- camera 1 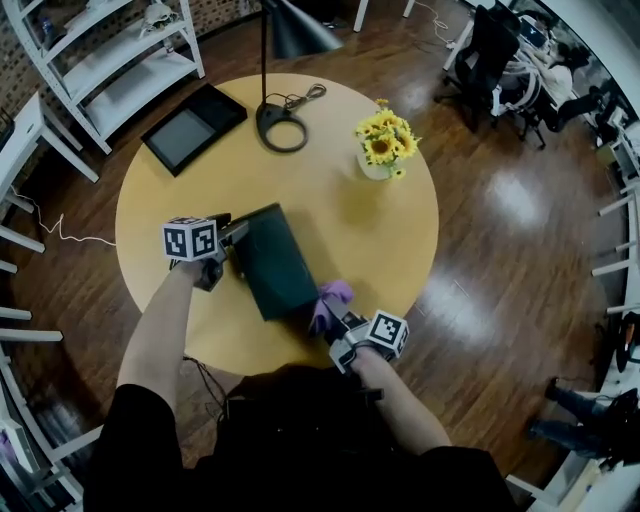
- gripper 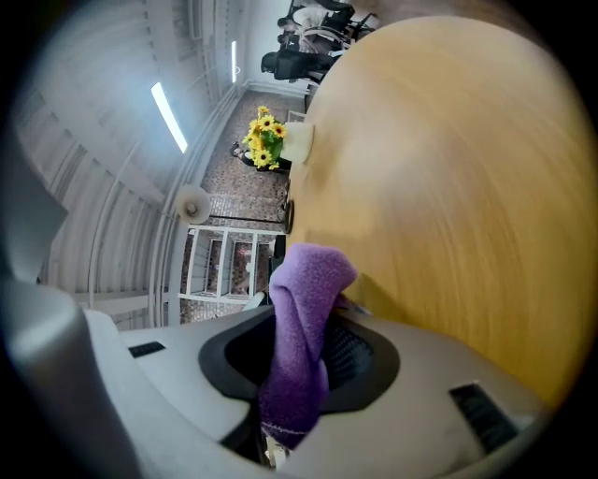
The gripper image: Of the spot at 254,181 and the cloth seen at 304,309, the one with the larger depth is the spot at 254,181.
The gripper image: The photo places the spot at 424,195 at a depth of 0.073 m.
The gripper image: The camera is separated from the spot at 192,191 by 0.421 m.
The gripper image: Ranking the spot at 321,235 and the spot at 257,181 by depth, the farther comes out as the spot at 257,181.
